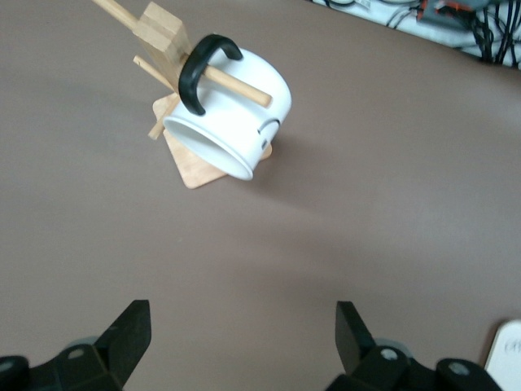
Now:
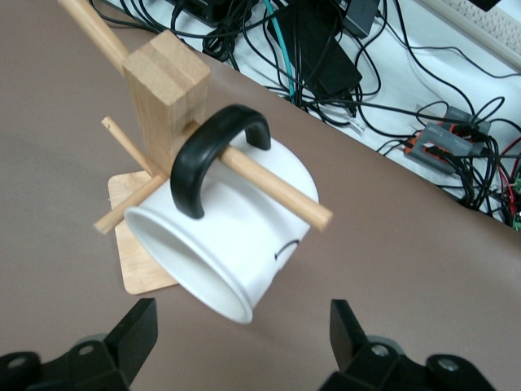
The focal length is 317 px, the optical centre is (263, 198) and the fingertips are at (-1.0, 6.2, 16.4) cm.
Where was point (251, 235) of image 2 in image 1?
[238, 119]
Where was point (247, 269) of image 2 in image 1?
[242, 143]
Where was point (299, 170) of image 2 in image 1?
[265, 69]
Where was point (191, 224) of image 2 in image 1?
[199, 119]
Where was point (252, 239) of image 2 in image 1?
[240, 122]
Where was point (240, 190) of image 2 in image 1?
[224, 92]
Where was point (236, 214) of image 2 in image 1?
[226, 108]
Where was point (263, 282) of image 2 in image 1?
[256, 151]
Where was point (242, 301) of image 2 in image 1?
[244, 165]
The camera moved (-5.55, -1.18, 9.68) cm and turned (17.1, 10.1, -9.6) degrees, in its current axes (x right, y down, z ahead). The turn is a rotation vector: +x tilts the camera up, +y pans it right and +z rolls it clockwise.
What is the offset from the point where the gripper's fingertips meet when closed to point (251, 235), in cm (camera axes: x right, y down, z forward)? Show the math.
Same point in image 1: (238, 119)
Lens distortion: small
With the camera's turn undone = (238, 119) rotated by (-17.1, -10.1, 9.6) degrees = (188, 206)
Shift in x = 188 − 251 = -63 px
Pixels from centre = 188 − 263 = -75 px
Depth = (focal length × move right − pixels from centre × move ahead) ÷ shift = (317 × (-5.55) − (-75) × 9.68) ÷ (-63) = (-1759.35 − (-726)) ÷ (-63) = -1033.35 ÷ (-63) = 16.4 cm
Right of the camera = (x − centre x) × depth ÷ focal length = (251 − 263) × 16.4 ÷ 317 = -0.6 cm
Down from the camera = (y − centre y) × depth ÷ focal length = (235 − 198) × 16.4 ÷ 317 = 1.9 cm
Offset = (right, down, depth) − fingertips = (-0.6, 1.9, 16.4) − (-1.0, 6.2, 16.4) = (0.4, -4.3, 0.0) cm
Between the fingers? no
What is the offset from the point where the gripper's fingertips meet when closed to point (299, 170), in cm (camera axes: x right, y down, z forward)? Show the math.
Same point in image 1: (265, 69)
Lens distortion: small
With the camera's turn undone = (265, 69) rotated by (-17.1, -10.1, 9.6) degrees = (223, 167)
Shift in x = 223 − 299 = -76 px
Pixels from centre = 223 − 263 = -40 px
Depth = (focal length × move right − pixels from centre × move ahead) ÷ shift = (317 × (-5.55) − (-40) × 9.68) ÷ (-76) = (-1759.35 − (-387.2)) ÷ (-76) = -1372.15 ÷ (-76) = 18.1 cm
Right of the camera = (x − centre x) × depth ÷ focal length = (299 − 263) × 18.1 ÷ 317 = 2.1 cm
Down from the camera = (y − centre y) × depth ÷ focal length = (170 − 198) × 18.1 ÷ 317 = -1.6 cm
Offset = (right, down, depth) − fingertips = (2.1, -1.6, 18.1) − (-1.0, 6.2, 16.4) = (3.1, -7.8, 1.7) cm
Between the fingers? no
